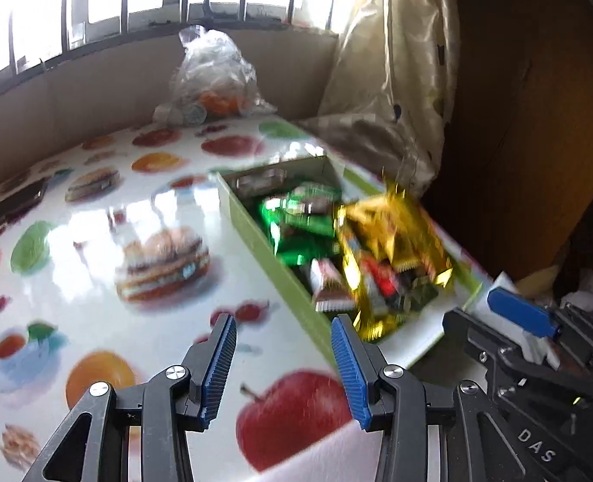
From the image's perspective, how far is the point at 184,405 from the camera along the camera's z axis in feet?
0.207

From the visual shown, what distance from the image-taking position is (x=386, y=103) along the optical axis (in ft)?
2.066

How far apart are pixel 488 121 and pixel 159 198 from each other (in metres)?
0.892

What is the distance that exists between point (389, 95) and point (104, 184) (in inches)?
26.17

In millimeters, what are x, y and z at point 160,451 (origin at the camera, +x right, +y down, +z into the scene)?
(-31, 49, 41)

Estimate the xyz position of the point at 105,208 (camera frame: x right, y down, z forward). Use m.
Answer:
(-0.230, -0.042, 0.260)

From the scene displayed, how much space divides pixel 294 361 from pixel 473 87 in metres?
0.881

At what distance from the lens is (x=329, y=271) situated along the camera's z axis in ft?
0.662

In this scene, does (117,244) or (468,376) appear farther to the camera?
(117,244)

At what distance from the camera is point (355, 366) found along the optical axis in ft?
0.255

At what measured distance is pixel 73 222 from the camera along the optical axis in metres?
0.237

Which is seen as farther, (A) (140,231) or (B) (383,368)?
(A) (140,231)

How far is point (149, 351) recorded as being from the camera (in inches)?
6.22

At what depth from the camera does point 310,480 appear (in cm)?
11.0

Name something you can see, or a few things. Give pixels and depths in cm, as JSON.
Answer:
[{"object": "box", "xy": [249, 228], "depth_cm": 22.0}, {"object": "gold packets", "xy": [395, 241], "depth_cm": 21.9}]

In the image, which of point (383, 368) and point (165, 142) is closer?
point (383, 368)

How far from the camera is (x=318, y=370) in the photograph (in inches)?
6.65

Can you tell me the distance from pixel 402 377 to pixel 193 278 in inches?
7.26
